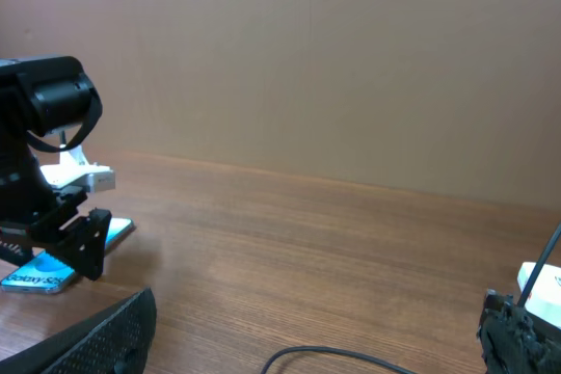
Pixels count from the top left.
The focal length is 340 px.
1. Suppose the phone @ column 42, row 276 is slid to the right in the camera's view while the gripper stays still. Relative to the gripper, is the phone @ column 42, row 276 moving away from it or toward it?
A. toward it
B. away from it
A. toward it
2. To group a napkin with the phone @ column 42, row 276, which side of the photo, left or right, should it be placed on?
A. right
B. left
B. left
